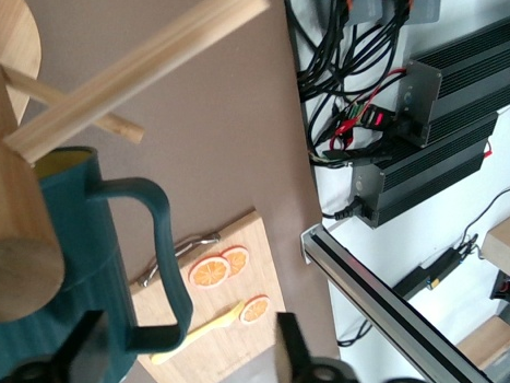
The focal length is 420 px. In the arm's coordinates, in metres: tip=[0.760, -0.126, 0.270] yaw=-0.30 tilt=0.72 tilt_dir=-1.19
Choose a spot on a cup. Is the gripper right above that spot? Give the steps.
Cup: pixel (71, 246)
Where the gripper would land: (166, 306)
Gap right in the image: about -0.028 m
Gap up in the image: about 0.040 m
Image right, in the arm's axes = (cos(yaw), sin(yaw)) = (cos(-0.30), sin(-0.30)) = (0.955, -0.296)
Image up, in the arm's axes = (-sin(yaw), cos(yaw)) = (0.296, 0.955)
Move = gap right * image right + gap up * image up = -0.028 * (0.955, -0.296) + 0.040 * (0.296, 0.955) = (-0.015, 0.046) m
Target = tip + move = (0.760, -0.126) + (-0.015, 0.046) = (0.745, -0.080) m
Length of the move = sqrt((-0.015)^2 + 0.046^2) = 0.048 m
Lined up (within 0.02 m)? 0.048 >= 0.02, so no
